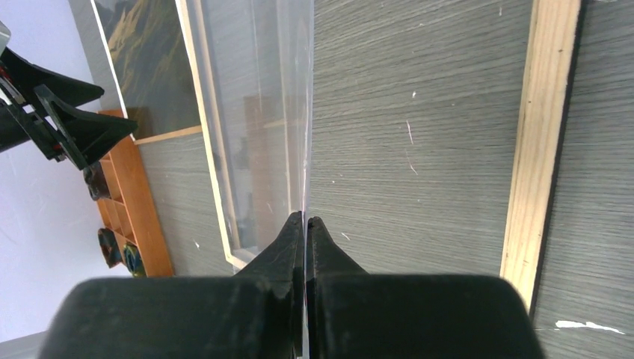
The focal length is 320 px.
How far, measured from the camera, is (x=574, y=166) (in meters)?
0.162

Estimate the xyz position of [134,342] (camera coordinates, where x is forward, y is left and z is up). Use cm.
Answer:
(3.1, 1.7, -1.5)

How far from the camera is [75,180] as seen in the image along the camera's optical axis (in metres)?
0.748

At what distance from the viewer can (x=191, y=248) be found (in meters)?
0.556

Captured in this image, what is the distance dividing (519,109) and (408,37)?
0.079 meters

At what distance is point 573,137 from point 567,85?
0.084ft

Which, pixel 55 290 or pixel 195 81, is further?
pixel 55 290

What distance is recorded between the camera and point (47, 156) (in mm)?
345

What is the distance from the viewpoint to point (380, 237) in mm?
262

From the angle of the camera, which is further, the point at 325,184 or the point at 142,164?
the point at 142,164

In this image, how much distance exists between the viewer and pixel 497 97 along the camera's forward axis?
0.177m

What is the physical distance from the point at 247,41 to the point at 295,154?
0.120 m

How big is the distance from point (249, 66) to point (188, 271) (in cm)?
43.3

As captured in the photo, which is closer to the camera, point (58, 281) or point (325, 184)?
point (325, 184)

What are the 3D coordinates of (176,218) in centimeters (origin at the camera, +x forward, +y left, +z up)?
(56.6, 24.0, -6.0)

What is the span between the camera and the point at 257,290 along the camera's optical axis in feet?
0.120

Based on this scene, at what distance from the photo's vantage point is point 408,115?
0.217 metres
